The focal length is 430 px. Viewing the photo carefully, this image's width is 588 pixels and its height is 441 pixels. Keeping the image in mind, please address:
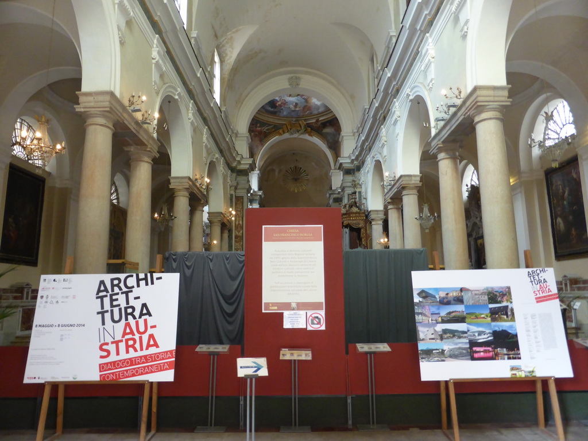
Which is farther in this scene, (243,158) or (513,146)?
(243,158)

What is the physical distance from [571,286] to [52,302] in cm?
1113

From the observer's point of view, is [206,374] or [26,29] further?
[26,29]

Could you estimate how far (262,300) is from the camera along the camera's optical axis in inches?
203

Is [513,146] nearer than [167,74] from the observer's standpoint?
No

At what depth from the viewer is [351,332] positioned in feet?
24.8

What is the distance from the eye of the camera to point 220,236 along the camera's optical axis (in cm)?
1903

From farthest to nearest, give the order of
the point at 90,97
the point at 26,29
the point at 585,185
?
1. the point at 585,185
2. the point at 26,29
3. the point at 90,97

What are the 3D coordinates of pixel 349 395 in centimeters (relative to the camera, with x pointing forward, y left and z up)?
(521, -67, -211)

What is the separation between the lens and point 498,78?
7227 millimetres

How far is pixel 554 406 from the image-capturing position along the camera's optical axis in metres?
4.64

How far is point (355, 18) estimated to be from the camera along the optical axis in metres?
16.4

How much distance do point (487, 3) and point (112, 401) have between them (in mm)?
8075

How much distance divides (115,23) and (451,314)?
6.98 meters

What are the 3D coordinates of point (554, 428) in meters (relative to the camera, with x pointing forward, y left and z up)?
(5.04, -3.05, -2.43)

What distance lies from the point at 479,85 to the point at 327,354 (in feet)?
16.4

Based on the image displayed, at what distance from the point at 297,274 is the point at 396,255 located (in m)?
3.27

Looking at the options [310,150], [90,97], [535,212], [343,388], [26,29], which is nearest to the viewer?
[343,388]

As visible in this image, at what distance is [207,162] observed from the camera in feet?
49.6

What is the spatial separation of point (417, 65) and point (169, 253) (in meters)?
7.52

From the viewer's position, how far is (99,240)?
6.77 meters

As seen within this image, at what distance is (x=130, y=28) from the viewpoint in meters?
8.15

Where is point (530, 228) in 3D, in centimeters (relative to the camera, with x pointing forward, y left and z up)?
(1244, -683, -24)
